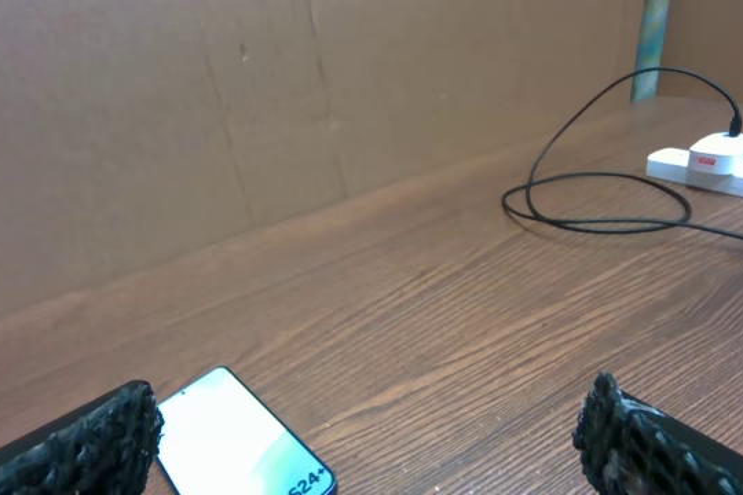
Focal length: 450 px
Only counting the approach direction, the phone at (231, 453) is forward of the fingertip plane by 13 cm.
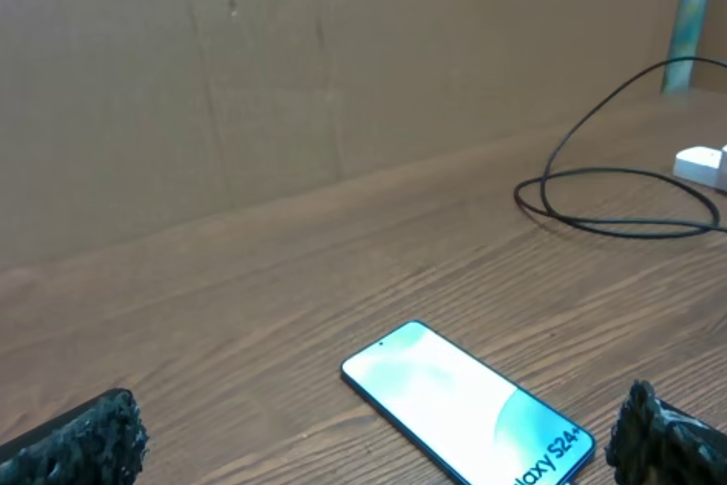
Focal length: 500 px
Only counting the approach direction, the phone at (511, 448) is forward of the fingertip plane by 13 cm.
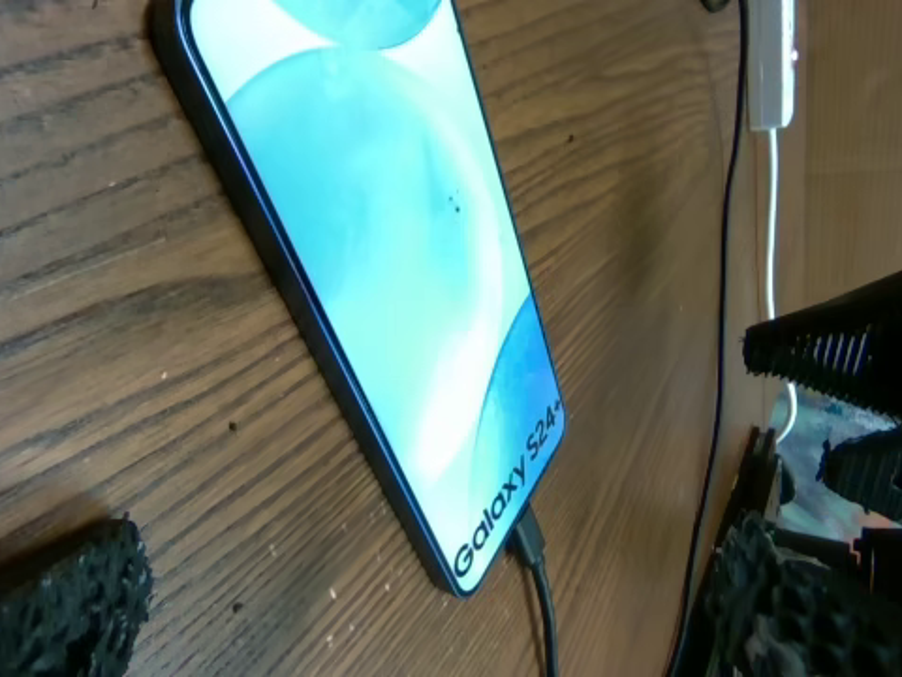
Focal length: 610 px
Only counting the approach direction, the phone at (322, 85) is forward of the fingertip plane by 5 cm.
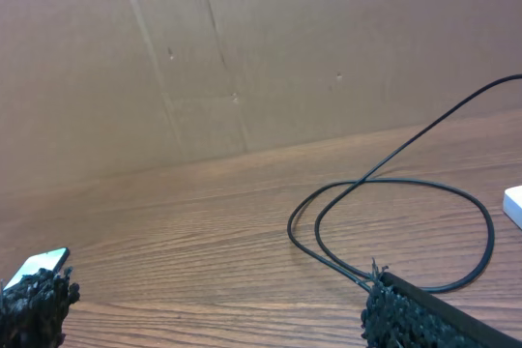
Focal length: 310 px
Only counting the approach direction, the white adapter at (518, 194) is forward of the fingertip plane by 19 cm.
